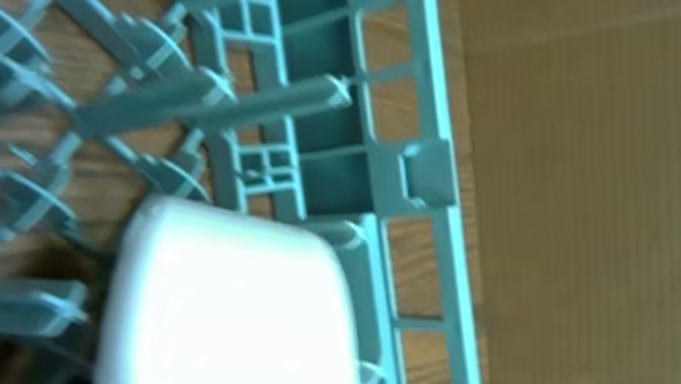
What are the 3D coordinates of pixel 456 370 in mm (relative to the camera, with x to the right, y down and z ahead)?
(52, 79, 255)

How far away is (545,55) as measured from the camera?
437mm

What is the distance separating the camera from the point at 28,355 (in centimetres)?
21.0

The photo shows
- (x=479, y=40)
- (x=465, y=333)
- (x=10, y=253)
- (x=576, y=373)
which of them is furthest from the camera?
(x=479, y=40)

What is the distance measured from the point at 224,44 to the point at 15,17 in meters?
0.086

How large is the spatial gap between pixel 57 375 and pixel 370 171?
145mm

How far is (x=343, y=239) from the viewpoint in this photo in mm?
248

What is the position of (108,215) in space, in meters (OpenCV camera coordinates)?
(-0.088, 0.009, 0.239)

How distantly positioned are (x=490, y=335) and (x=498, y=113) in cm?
18.4

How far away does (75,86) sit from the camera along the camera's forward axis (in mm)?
234

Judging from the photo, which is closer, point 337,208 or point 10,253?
point 10,253

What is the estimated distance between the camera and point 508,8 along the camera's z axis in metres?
0.454

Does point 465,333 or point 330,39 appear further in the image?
point 330,39

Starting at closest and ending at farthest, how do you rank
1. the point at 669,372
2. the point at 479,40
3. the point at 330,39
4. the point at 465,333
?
the point at 465,333 → the point at 330,39 → the point at 669,372 → the point at 479,40

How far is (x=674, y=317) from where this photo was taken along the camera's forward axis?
0.384m

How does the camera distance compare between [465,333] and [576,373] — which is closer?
[465,333]

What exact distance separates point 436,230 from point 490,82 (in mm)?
249

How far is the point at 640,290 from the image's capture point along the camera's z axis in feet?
1.307

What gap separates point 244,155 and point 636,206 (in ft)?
0.921

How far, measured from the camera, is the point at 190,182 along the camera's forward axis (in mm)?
268

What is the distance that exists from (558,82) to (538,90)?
1.7 cm

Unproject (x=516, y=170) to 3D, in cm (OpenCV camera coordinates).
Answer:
(14.0, -1.7, 45.7)

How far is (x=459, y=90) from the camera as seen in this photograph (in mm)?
476
